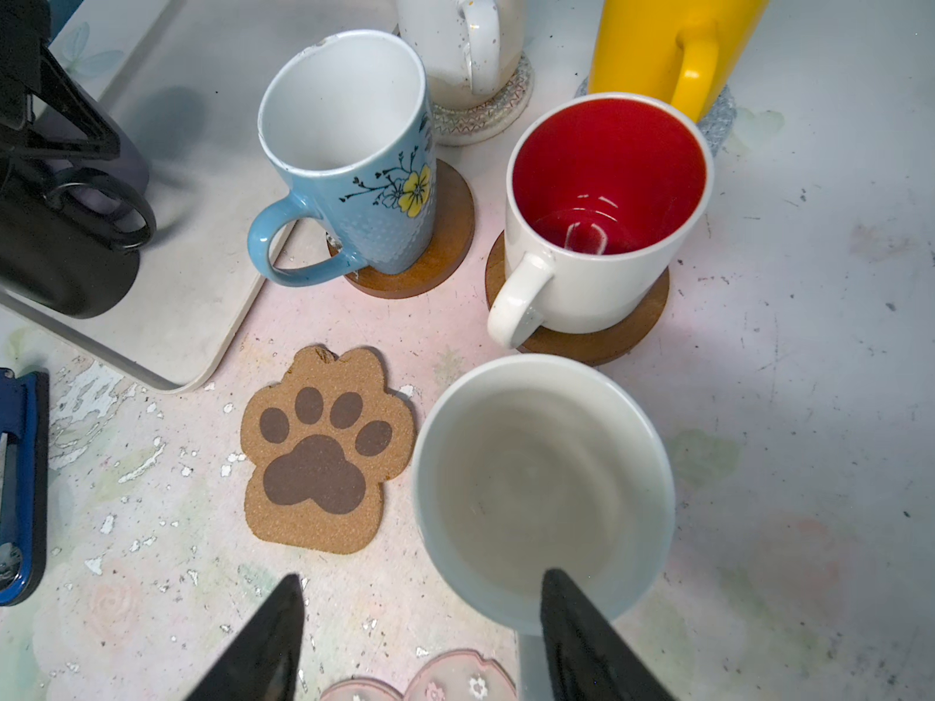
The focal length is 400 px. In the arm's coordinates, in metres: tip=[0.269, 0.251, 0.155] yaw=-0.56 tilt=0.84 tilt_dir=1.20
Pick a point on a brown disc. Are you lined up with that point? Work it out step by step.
Brown disc: pixel (608, 344)
Spot straight below the gripper: (435, 574)
Gap right in the picture ≈ 0.091 m
Gap up in the picture ≈ 0.107 m
Picture right, in the arm's axes = (cos(yaw), sin(yaw)) = (cos(-0.56), sin(-0.56)) = (0.847, -0.531)
Picture up, in the arm's axes = (-sin(yaw), cos(yaw)) = (0.531, 0.847)
Move = gap right * picture right + gap up * picture up = 0.091 * (0.847, -0.531) + 0.107 * (0.531, 0.847) = (0.134, 0.042) m
Goal = tip + move = (0.269, 0.251) + (0.134, 0.042) = (0.403, 0.293) m
Distance to move = sqrt(0.134^2 + 0.042^2) = 0.140 m
Lined up (within 0.02 m)? 0.140 >= 0.02, so no
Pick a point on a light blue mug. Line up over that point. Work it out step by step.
Light blue mug: pixel (343, 122)
Spot straight below the gripper: (435, 574)
Gap right in the picture ≈ -0.049 m
Gap up in the picture ≈ 0.210 m
Picture right, in the arm's axes = (cos(yaw), sin(yaw)) = (cos(-0.56), sin(-0.56)) = (0.847, -0.531)
Picture up, in the arm's axes = (-sin(yaw), cos(yaw)) = (0.531, 0.847)
Move = gap right * picture right + gap up * picture up = -0.049 * (0.847, -0.531) + 0.210 * (0.531, 0.847) = (0.070, 0.204) m
Goal = tip + move = (0.269, 0.251) + (0.070, 0.204) = (0.339, 0.455) m
Distance to move = sqrt(0.070^2 + 0.204^2) = 0.216 m
Lined up before moving (within 0.02 m)? 0.216 >= 0.02, so no
